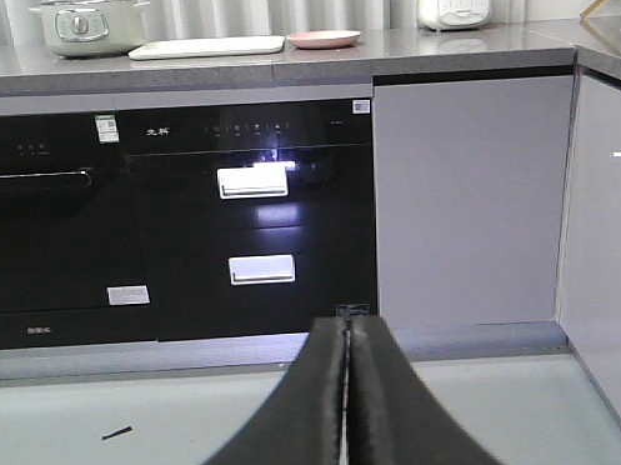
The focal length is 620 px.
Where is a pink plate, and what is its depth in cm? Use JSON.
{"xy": [322, 39], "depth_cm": 152.7}
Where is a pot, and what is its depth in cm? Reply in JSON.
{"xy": [84, 26], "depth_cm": 151.0}
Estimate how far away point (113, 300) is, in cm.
159.6
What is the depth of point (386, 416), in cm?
8.3
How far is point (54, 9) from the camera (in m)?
1.512
